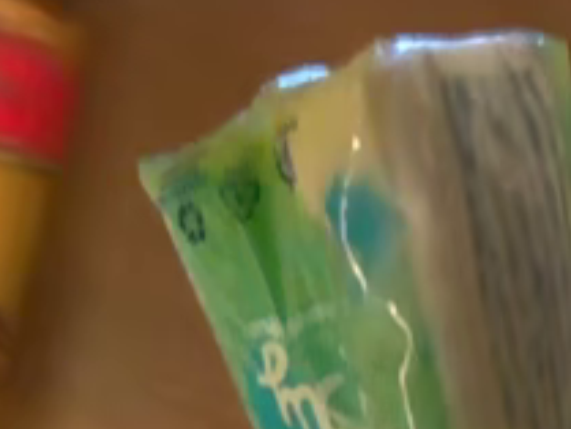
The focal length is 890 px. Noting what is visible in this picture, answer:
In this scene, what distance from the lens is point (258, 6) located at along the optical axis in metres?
0.424

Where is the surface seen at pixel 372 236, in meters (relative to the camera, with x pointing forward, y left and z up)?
(0.072, -0.007, -0.002)

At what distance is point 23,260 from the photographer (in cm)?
42.6

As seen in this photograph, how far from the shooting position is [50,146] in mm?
432

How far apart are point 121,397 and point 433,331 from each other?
0.373 meters

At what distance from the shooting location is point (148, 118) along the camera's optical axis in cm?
43.3

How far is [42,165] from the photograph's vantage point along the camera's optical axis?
1.400 ft

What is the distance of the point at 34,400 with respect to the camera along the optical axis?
0.437 metres

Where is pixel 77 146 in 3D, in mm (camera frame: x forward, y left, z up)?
(441, 91, 31)

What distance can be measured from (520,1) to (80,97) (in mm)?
207

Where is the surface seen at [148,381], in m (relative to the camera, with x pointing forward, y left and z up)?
(0.424, 0.059, -0.076)

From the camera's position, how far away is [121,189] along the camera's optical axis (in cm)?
43.4

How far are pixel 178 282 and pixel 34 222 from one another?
6.7cm

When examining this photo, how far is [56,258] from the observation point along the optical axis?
17.31 inches

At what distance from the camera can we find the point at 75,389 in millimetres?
432

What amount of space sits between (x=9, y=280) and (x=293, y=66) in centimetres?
15.5
